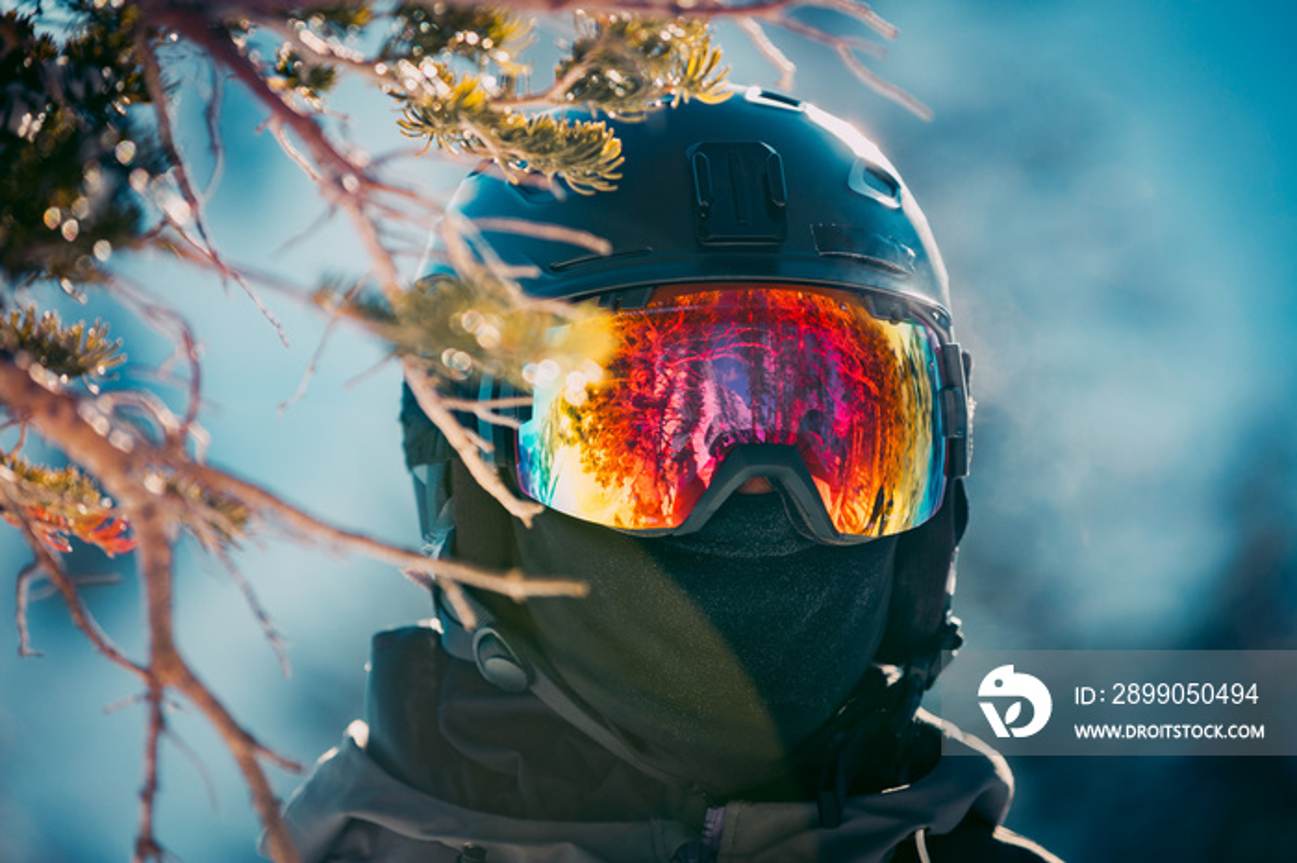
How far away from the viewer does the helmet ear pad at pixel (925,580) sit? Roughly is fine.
52cm
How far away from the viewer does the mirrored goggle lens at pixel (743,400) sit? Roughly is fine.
45cm
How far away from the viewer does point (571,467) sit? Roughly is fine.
45cm
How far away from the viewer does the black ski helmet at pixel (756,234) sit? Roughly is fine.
47cm
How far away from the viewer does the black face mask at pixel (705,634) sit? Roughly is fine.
45cm
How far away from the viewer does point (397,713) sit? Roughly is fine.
46cm
